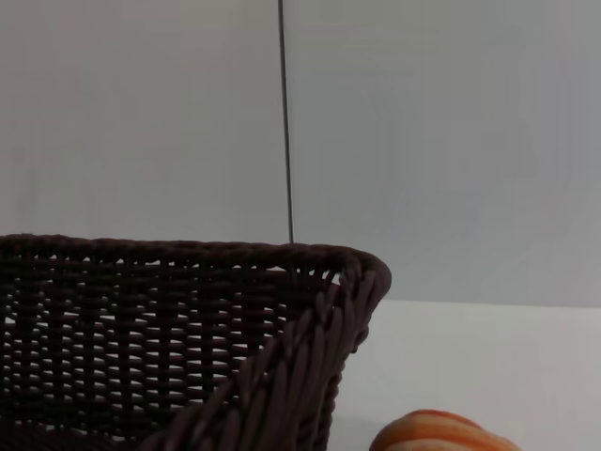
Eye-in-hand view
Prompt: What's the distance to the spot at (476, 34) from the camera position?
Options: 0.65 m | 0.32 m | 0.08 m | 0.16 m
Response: 0.65 m

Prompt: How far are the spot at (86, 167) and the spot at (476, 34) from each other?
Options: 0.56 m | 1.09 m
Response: 0.56 m

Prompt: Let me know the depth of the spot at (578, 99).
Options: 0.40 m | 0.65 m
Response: 0.65 m

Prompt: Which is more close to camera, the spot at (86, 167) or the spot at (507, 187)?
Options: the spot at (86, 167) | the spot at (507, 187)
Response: the spot at (507, 187)

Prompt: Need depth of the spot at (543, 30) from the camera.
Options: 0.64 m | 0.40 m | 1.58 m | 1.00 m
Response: 0.64 m

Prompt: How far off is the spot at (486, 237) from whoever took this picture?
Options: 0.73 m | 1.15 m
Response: 0.73 m

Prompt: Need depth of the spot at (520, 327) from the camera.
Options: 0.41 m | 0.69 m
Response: 0.69 m

